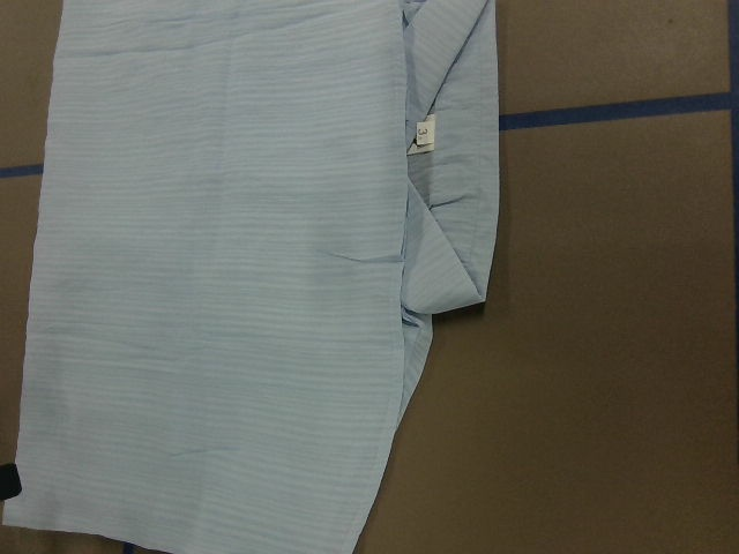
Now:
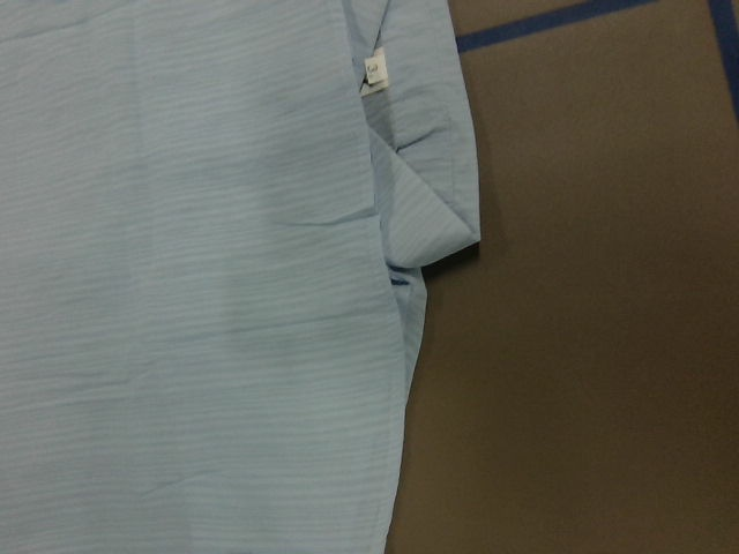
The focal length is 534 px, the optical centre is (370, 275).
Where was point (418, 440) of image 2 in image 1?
[402, 461]
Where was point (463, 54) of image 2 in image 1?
[503, 133]
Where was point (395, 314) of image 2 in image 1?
[400, 351]
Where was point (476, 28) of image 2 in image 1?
[519, 110]
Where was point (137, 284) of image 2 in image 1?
[197, 280]
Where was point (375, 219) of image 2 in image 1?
[399, 266]
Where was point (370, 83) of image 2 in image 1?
[418, 144]
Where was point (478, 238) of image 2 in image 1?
[483, 299]
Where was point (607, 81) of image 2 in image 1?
[626, 180]
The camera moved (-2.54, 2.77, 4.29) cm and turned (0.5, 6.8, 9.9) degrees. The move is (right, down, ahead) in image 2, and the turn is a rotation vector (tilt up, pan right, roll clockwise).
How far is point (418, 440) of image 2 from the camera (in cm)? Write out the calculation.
In image 1: (402, 461)
Lens distortion: small
Without the rotation = (402, 461) rotated by (-0.5, -6.8, -9.9) degrees = (371, 463)
Disparity in x = 371 − 418 = -47 px
Pixels from centre = 371 − 370 = 1 px
Depth = (focal length × move right − pixels from centre × move ahead) ÷ disparity = (534 × (-2.54) − 1 × 4.29) ÷ (-47) = (-1356.36 − 4.29) ÷ (-47) = -1360.65 ÷ (-47) = 29.0 cm
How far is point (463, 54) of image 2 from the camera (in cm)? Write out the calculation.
In image 1: (503, 133)
Lens distortion: small
Without the rotation = (503, 133) rotated by (-0.5, -6.8, -9.9) degrees = (412, 126)
Disparity in y = 126 − 54 = 72 px
Pixels from centre = 126 − 275 = -149 px
Depth = (focal length × move down − pixels from centre × move ahead) ÷ disparity = (534 × 2.77 − (-149) × 4.29) ÷ 72 = (1479.18 − (-639.21)) ÷ 72 = 2118.39 ÷ 72 = 29.4 cm
